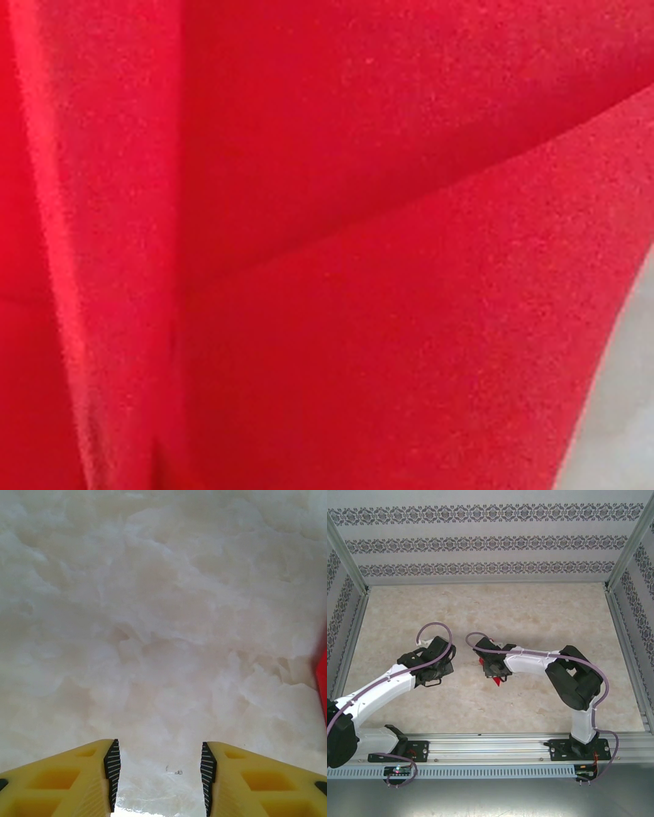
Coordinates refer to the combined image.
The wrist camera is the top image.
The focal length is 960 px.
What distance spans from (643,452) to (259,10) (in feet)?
0.18

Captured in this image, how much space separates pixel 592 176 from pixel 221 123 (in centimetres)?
3.4

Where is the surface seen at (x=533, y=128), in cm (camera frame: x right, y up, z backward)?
(1.8, 1.1, -9.1)

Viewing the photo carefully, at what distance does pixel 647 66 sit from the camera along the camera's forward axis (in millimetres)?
92

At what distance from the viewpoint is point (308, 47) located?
8.8cm

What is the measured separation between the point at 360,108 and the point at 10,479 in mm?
48

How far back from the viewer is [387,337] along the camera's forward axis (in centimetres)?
9.1

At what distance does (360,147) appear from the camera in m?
0.09

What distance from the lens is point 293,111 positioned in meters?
0.09

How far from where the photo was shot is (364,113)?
0.09 metres

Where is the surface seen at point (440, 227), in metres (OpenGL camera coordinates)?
(0.010, 0.002, -0.091)

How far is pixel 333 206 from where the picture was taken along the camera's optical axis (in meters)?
0.09

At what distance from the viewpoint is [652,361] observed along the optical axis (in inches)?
3.77

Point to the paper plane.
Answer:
(118, 88)
